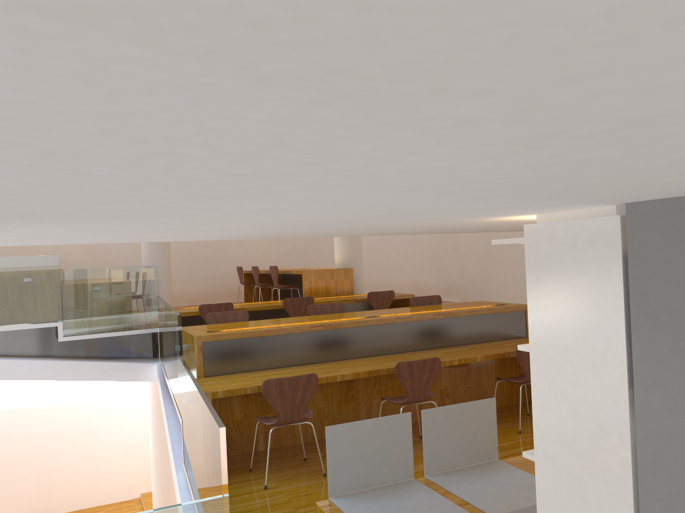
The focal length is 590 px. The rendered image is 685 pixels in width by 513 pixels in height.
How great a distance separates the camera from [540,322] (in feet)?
5.68

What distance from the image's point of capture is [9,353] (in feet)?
22.1

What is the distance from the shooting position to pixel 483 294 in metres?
8.59

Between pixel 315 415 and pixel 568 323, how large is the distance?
3.38m

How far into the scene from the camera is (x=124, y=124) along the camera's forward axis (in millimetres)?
424

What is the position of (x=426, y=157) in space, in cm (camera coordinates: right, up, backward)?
(9, 11, -63)

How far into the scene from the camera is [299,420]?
3921 millimetres

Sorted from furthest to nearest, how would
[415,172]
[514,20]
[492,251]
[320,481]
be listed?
[492,251] → [320,481] → [415,172] → [514,20]

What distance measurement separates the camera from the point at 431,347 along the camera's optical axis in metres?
5.24

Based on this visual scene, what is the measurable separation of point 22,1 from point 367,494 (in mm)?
2814

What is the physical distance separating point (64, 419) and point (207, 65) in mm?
11290

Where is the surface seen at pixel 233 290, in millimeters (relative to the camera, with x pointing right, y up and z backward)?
(-2093, -663, -11424)

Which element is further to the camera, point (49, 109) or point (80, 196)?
point (80, 196)

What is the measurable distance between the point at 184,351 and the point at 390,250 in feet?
21.7

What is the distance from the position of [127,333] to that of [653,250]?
6694 mm

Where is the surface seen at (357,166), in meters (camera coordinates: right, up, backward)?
(0.02, 0.10, -0.67)

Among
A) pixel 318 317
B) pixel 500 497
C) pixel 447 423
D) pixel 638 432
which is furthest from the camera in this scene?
pixel 318 317

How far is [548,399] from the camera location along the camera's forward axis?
5.62 ft

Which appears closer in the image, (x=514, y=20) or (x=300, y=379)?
(x=514, y=20)

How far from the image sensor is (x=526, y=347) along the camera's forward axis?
1788mm

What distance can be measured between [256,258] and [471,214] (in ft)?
33.5

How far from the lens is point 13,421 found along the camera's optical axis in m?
9.84
